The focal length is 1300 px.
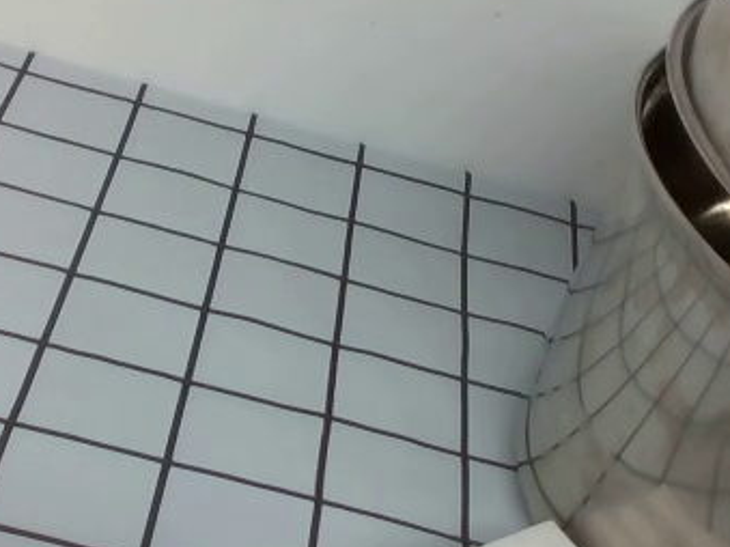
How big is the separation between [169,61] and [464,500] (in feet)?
0.827

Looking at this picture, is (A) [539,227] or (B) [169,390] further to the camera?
(A) [539,227]

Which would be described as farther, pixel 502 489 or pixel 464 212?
pixel 464 212

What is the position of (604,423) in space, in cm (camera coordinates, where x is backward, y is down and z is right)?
(-39.0, 4.5, 7.1)

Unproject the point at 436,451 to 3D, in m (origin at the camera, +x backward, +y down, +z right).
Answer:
(-0.434, 0.060, 0.024)

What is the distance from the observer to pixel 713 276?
1.087ft

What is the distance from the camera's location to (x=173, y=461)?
395mm

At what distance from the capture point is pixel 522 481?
1.425 ft

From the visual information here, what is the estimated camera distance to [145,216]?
1.623 ft

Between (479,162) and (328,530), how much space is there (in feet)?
0.813

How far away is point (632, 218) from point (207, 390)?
5.76 inches

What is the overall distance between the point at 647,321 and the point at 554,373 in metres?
0.066

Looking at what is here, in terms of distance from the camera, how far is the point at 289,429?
42.2 centimetres

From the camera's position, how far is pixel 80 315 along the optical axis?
17.23 inches

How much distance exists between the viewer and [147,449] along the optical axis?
1.299 feet

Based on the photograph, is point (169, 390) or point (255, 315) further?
point (255, 315)

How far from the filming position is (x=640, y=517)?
1.240ft

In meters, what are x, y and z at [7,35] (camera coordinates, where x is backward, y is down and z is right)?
(-0.566, -0.102, -0.154)

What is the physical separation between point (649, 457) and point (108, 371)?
0.172 m

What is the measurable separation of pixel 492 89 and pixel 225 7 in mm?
119

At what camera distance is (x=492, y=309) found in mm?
512

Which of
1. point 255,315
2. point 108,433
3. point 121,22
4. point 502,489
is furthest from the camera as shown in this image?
point 121,22

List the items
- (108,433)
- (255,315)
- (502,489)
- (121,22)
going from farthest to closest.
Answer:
1. (121,22)
2. (255,315)
3. (502,489)
4. (108,433)
